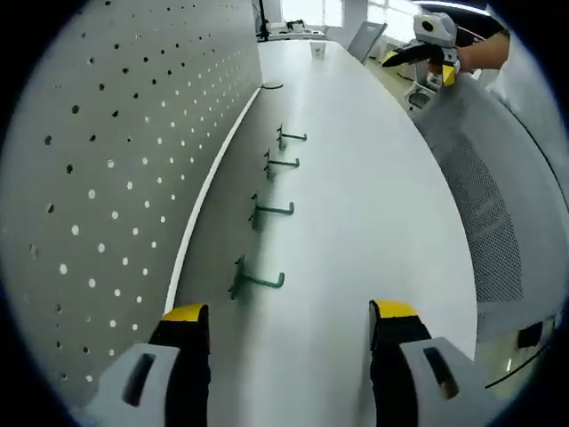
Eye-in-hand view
Operator: the camera and the spot at column 315, row 307 more than 10 inches apart? Reply YES or NO.
Robot: NO
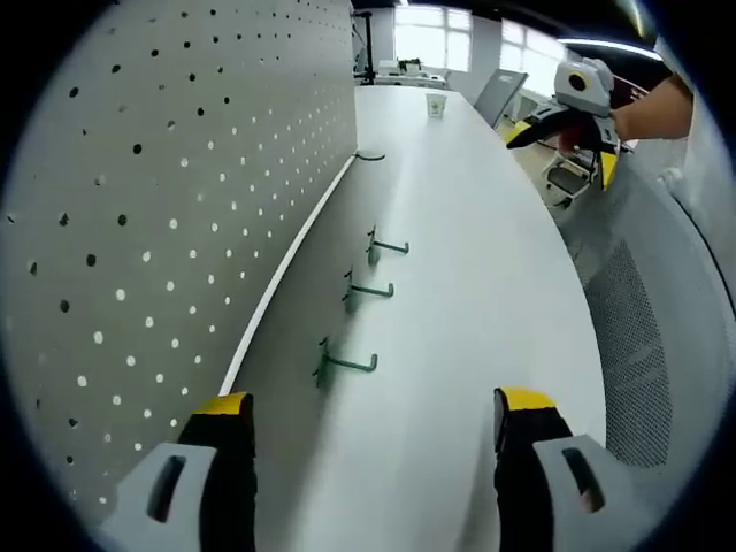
Operator: the camera and the spot at column 289, row 419 more than 12 inches apart? Reply YES or NO.
Robot: NO
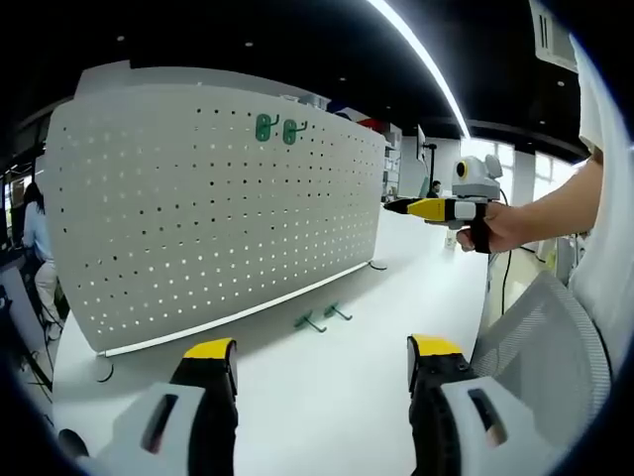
Operator: the camera and the spot at column 373, row 290 more than 30 inches apart? Reply YES or NO.
Robot: NO
